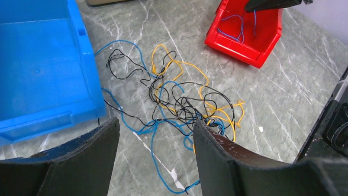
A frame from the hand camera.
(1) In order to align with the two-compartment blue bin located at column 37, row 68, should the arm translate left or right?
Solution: Left!
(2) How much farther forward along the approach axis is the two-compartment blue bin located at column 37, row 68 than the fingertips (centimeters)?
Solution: Looks like 13.8 cm.
